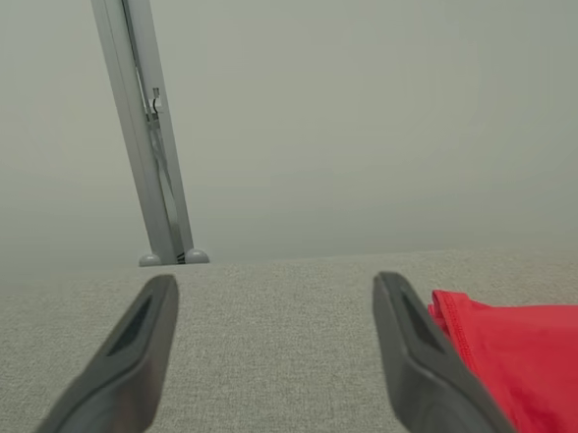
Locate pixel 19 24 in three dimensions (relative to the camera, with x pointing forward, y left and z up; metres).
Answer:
(0.660, 0.368, 0.263)

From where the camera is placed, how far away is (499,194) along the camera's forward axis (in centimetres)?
73.0

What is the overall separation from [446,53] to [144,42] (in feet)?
1.335

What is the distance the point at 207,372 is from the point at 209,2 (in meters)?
0.510

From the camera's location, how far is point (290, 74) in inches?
26.83

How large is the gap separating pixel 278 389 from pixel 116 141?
0.537 meters

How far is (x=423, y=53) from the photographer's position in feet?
2.158

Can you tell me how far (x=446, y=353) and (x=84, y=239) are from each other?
79.9cm

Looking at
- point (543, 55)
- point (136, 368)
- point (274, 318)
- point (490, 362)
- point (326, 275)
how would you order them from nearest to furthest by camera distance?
point (136, 368) → point (490, 362) → point (274, 318) → point (326, 275) → point (543, 55)

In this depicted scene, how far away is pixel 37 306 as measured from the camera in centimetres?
42.9

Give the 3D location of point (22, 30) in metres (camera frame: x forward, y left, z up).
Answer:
(0.664, 0.367, 0.255)

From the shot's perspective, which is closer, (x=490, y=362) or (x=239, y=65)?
(x=490, y=362)

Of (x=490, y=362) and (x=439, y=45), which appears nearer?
(x=490, y=362)

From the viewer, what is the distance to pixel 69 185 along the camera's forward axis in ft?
2.476

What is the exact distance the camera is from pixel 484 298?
0.401m

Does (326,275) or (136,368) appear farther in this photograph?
(326,275)

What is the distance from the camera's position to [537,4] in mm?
624

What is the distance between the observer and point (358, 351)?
0.338m

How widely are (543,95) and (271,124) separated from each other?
1.206 feet

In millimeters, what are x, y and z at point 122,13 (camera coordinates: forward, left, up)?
(662, 225, 274)

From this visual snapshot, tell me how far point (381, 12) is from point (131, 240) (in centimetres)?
50.6

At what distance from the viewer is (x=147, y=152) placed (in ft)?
2.425

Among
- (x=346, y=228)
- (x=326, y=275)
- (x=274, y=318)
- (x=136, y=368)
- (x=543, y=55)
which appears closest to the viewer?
(x=136, y=368)
